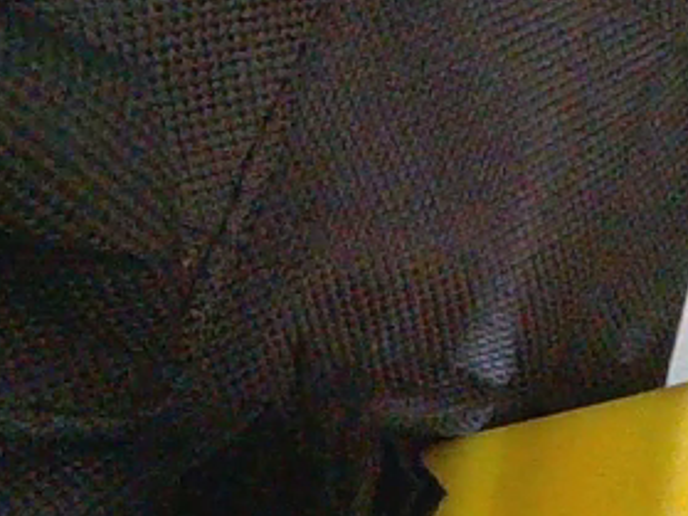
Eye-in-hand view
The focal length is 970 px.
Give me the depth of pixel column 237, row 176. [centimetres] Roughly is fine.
~9 centimetres.
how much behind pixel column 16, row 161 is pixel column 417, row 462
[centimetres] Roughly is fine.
~3 centimetres.
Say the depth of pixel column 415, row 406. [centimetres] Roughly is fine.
~10 centimetres.
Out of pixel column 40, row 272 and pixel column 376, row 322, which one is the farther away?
Pixel column 376, row 322.
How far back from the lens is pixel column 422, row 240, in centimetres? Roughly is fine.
~10 centimetres.
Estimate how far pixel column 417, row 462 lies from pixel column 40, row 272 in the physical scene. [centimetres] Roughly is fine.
~4 centimetres.
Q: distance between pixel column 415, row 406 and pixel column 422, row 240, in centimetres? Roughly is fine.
~2 centimetres.
